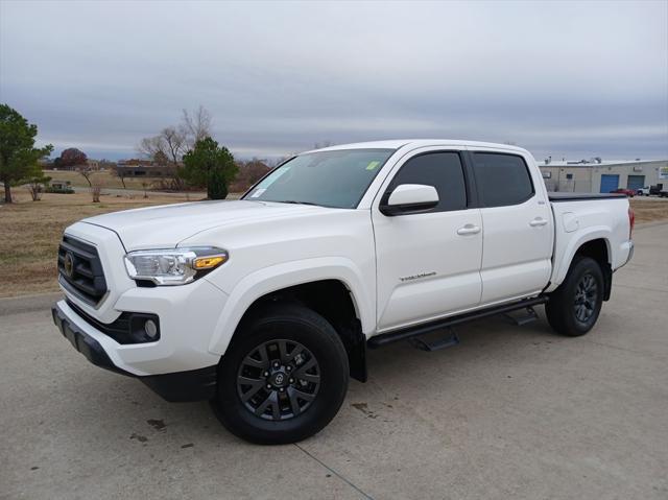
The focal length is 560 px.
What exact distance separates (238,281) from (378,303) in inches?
42.3

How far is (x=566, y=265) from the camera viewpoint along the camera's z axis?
5250 millimetres

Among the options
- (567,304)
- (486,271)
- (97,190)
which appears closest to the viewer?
(486,271)

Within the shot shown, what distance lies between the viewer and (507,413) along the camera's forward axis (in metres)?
3.86

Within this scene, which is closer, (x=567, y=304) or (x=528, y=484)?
(x=528, y=484)

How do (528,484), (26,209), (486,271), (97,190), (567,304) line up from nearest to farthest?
1. (528,484)
2. (486,271)
3. (567,304)
4. (26,209)
5. (97,190)

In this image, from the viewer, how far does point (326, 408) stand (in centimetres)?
346

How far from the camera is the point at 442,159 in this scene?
442 centimetres

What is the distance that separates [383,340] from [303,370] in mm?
715

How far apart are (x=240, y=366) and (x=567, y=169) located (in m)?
82.7

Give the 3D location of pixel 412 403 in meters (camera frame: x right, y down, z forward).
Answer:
(0.57, 1.12, 4.05)

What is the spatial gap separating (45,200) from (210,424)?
35.0 m

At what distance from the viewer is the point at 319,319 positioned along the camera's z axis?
3473 millimetres

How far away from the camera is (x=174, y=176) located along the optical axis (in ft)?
194

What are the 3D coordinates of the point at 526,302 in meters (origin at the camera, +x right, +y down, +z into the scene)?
(1.75, 0.48, 5.07)

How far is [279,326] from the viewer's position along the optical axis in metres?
3.28

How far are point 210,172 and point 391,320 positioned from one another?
33.3m

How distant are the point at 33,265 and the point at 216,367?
778cm

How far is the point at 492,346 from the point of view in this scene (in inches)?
213

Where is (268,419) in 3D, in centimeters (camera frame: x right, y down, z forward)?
(-40, 103, 340)

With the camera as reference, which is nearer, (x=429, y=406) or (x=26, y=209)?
(x=429, y=406)

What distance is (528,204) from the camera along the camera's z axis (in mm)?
4898
